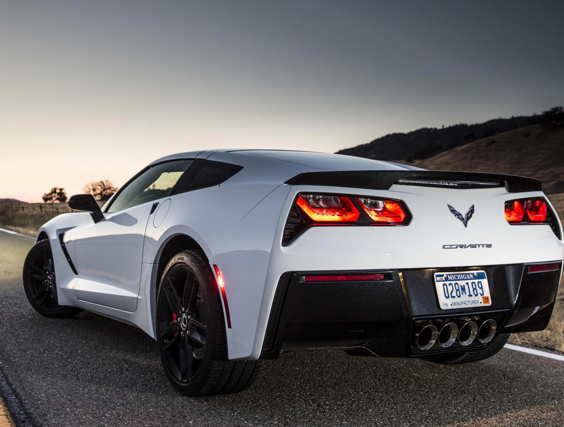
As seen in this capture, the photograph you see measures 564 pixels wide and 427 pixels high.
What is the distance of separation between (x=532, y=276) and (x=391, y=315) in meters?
0.93

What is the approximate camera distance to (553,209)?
340cm

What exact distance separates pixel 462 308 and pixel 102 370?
2373 mm

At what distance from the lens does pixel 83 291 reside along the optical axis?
15.5 feet

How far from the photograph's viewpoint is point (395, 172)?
287 cm

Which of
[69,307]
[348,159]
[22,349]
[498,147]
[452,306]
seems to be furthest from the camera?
[498,147]

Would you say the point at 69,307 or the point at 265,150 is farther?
the point at 69,307

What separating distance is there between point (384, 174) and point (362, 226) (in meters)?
0.30

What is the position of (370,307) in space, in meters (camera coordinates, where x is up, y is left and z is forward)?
(-0.44, -0.42, 2.72)

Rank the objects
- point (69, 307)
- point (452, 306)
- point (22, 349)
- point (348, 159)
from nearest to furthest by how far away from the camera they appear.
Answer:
point (452, 306) < point (348, 159) < point (22, 349) < point (69, 307)

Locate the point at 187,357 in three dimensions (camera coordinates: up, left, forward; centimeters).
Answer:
(-83, 54, 330)

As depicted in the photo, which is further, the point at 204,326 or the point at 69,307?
the point at 69,307

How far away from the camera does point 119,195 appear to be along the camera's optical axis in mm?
4772

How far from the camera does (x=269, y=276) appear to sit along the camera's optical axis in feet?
8.78

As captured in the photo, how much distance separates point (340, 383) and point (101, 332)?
238 centimetres

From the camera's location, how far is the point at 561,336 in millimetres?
5017

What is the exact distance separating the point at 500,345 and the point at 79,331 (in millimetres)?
3412

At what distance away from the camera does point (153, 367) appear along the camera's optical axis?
3934 millimetres

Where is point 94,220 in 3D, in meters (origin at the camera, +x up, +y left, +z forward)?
(-0.06, 1.54, 4.74)

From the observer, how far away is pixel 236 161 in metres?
3.46

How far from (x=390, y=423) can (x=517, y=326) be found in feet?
3.08

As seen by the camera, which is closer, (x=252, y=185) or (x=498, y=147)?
(x=252, y=185)

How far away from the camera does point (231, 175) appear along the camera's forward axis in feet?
11.0
